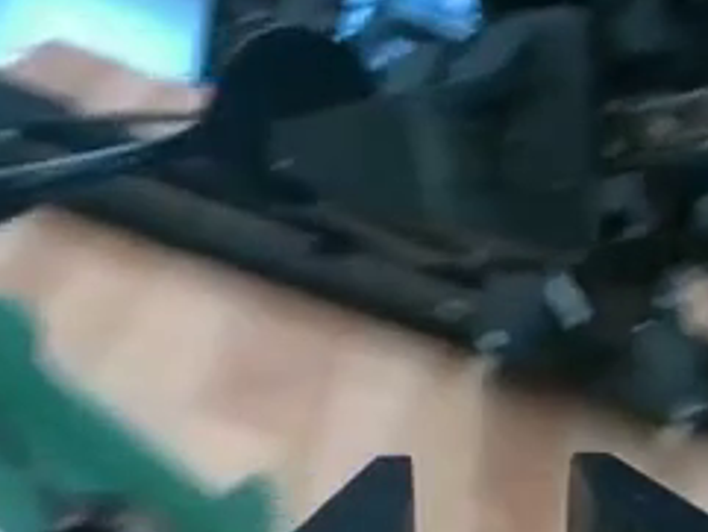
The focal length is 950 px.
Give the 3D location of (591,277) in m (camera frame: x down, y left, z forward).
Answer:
(0.006, -0.121, 0.478)

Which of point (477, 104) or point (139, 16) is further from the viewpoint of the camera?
point (139, 16)

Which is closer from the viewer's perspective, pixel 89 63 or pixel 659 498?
pixel 659 498

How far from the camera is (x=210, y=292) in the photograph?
1.619ft

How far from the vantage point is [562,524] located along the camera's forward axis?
42.0cm

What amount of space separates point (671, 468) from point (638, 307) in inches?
3.31

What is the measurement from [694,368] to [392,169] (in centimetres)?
34.1

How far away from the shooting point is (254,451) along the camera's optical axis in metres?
0.413

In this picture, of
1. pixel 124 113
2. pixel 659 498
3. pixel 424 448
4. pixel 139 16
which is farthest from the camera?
pixel 139 16

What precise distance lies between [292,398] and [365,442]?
40mm

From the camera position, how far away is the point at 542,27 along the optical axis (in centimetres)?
23.1

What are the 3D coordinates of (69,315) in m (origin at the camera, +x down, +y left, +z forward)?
(0.024, 0.132, 0.452)

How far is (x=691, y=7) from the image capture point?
23.4cm

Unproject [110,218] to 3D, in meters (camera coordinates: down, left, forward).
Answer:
(-0.024, 0.128, 0.516)

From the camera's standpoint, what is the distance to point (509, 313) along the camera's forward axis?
498 mm

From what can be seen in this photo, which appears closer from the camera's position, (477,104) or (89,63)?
(477,104)

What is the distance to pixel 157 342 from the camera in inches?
17.87

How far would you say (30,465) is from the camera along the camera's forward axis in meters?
0.349

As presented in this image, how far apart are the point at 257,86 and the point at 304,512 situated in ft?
0.768

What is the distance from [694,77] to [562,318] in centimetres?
27.6

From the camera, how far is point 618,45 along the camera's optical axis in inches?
9.70

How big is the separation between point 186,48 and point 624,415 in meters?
2.371

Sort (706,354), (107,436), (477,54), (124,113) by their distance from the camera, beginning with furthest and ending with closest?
1. (124,113)
2. (706,354)
3. (107,436)
4. (477,54)
